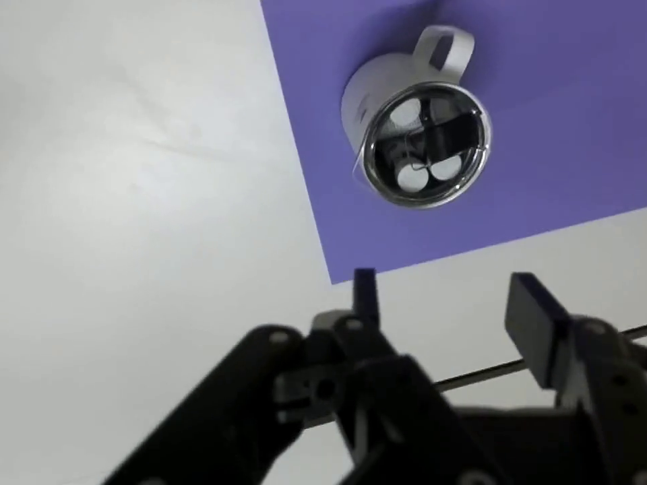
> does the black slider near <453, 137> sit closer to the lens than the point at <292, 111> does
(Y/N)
Y
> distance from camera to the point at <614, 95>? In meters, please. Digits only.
0.412
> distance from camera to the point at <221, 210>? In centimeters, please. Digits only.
43.1
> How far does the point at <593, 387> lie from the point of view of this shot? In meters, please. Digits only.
0.091
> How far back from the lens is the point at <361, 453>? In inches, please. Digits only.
4.2
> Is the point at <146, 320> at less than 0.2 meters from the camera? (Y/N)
N
